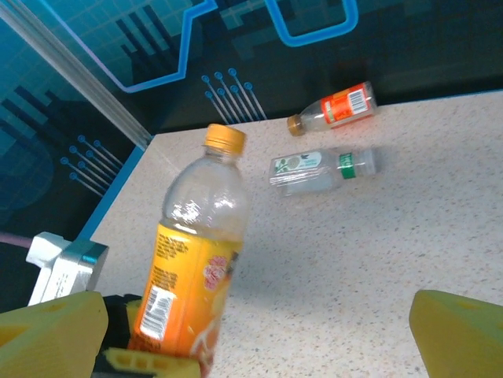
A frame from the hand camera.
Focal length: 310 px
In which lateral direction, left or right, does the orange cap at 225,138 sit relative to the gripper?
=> left
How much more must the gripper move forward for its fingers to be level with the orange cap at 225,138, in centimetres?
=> 15.0
